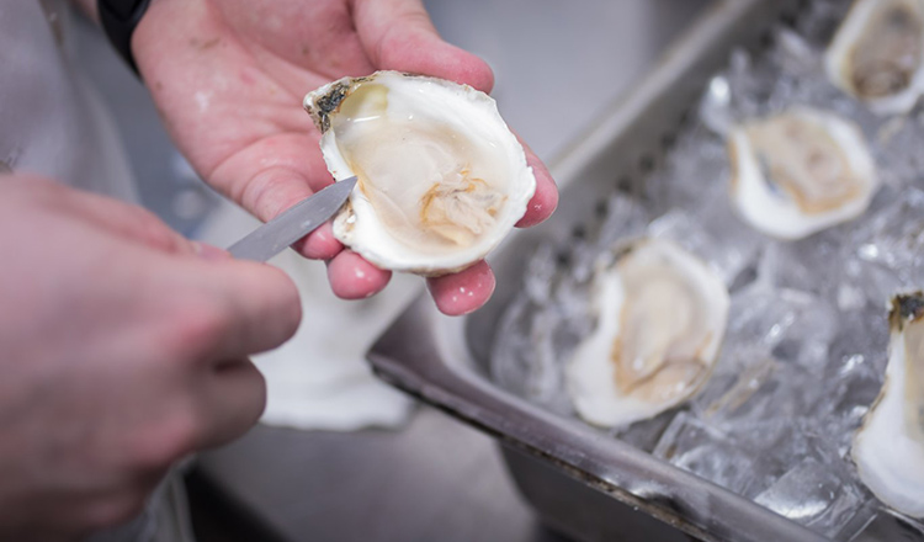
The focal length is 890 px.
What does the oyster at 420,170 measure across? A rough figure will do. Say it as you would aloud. three inches
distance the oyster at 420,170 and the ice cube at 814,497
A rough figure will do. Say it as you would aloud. seven inches
